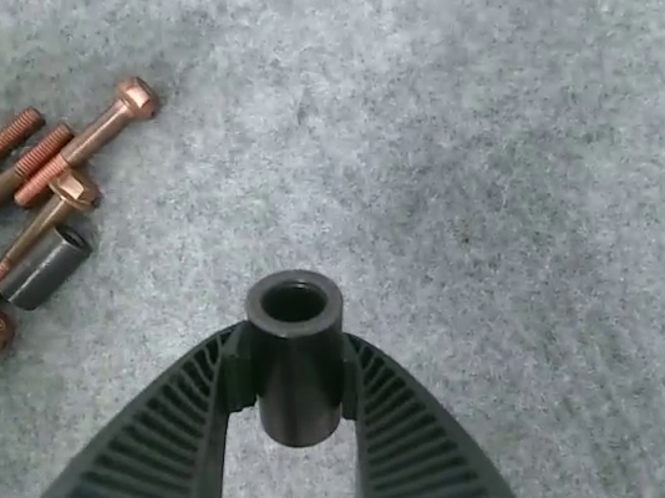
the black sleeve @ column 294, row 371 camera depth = 11 centimeters.
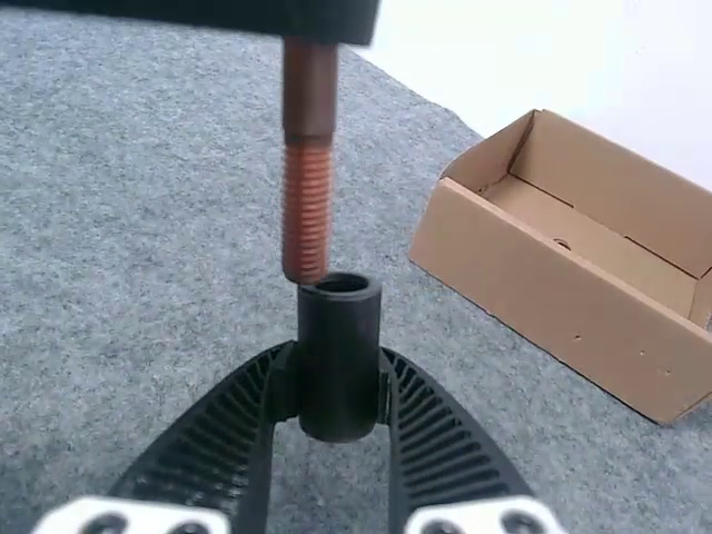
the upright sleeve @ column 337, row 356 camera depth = 12 centimeters.
